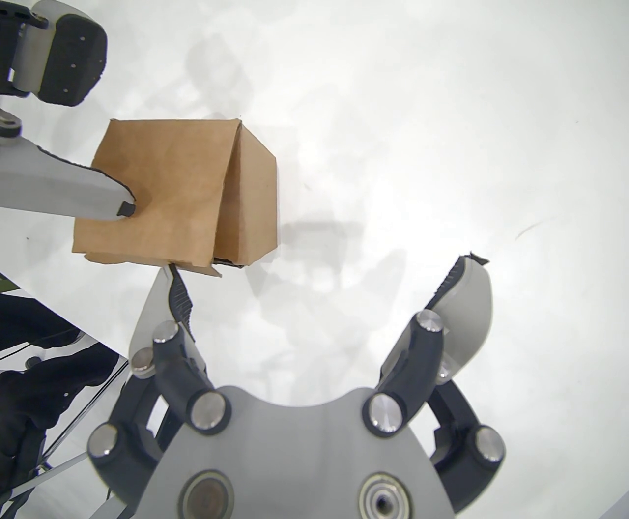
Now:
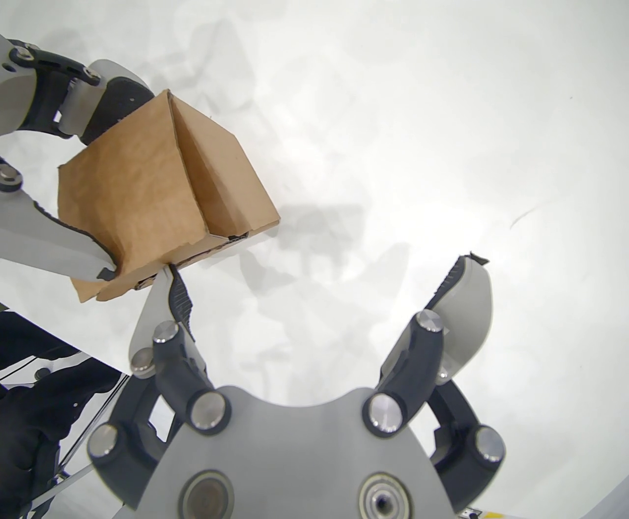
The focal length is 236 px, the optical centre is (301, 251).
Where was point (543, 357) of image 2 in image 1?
[543, 369]
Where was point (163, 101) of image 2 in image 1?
moved
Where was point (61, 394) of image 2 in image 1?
[52, 382]
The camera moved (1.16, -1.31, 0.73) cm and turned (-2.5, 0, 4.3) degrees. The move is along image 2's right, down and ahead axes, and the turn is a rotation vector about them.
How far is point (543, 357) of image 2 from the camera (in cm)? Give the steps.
Match in image 1: (543, 369)
Lens distortion: too large to triangulate
Estimated depth ≈ 19.7 cm
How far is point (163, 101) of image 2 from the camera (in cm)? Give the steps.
Match in image 1: it moved, so can't triangulate
Estimated depth ≈ 10.8 cm
